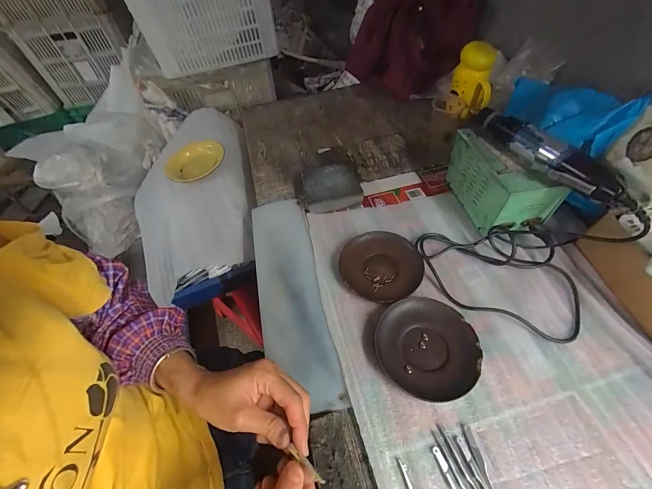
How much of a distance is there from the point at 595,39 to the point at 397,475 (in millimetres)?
717

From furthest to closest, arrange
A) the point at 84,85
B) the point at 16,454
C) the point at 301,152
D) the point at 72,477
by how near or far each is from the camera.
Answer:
the point at 84,85 > the point at 301,152 > the point at 72,477 > the point at 16,454

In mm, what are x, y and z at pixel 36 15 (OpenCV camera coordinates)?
(-1164, -923, 1127)

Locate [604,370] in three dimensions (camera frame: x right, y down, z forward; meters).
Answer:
(0.311, 0.141, 0.312)

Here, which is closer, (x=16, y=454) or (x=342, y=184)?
(x=16, y=454)

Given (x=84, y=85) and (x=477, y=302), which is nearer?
(x=477, y=302)

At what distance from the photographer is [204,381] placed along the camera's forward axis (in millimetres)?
272

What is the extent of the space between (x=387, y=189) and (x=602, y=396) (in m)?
0.391

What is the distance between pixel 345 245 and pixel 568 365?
30.3cm

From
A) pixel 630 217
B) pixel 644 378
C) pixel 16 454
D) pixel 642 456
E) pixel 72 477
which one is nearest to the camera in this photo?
pixel 16 454

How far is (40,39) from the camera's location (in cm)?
117.6

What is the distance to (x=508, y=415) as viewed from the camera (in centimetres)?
29.4

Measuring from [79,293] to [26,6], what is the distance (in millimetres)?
1597

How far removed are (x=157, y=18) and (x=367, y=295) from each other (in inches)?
39.40

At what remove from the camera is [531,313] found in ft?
1.176

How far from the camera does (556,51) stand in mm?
518

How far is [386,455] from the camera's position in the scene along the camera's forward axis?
278 millimetres

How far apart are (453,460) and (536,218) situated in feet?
1.110

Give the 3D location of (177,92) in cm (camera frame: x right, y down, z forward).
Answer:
(-53.6, -54.8, 101.1)

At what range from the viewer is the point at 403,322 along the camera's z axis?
1.154 ft

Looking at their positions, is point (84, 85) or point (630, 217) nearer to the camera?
point (630, 217)

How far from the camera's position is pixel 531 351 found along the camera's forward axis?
12.92 inches

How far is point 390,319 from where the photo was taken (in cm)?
35.4
